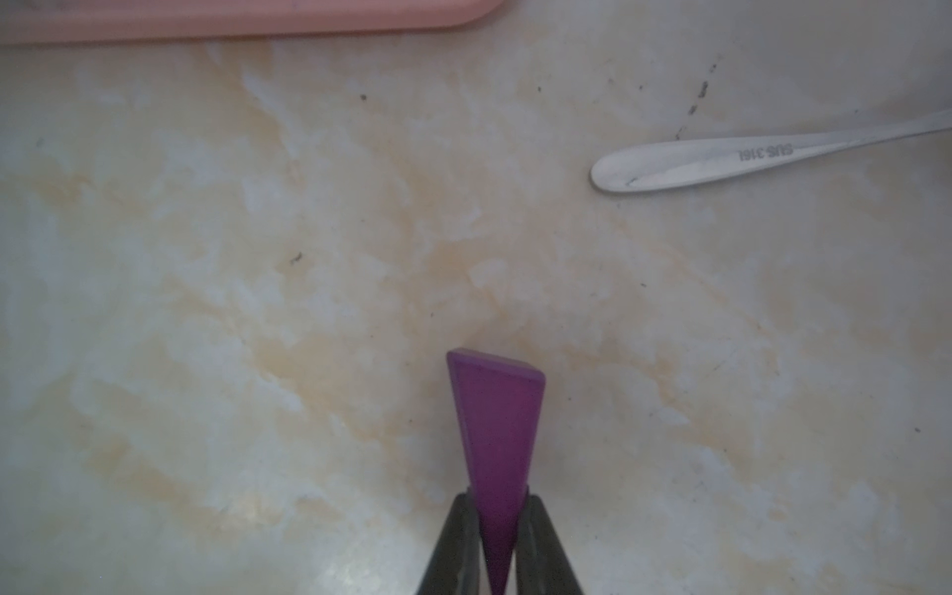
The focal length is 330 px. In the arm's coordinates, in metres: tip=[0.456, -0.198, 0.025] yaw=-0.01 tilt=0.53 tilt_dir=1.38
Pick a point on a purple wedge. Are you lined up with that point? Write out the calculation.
Purple wedge: at (497, 438)
Spot straight below the gripper: (488, 503)
Error right in the image ≈ 0.002 m
Error up in the image ≈ 0.020 m
Image right, in the arm's axes = (cos(yaw), sin(yaw)) = (cos(-0.01), sin(-0.01)) = (1.000, -0.010)
Image up, in the arm's axes = (-sin(yaw), cos(yaw)) = (0.010, 1.000)
Move = error right × image right + error up × image up = 0.002 × (1.000, -0.010) + 0.020 × (0.010, 1.000) = (0.002, 0.020) m
Target = tip + move = (0.456, -0.198) + (0.002, 0.020) = (0.458, -0.178) m
Length of the move = √(0.002² + 0.020²) = 0.02010 m
Lined up (within 0.02 m)? 0.02010 ≥ 0.02, so no
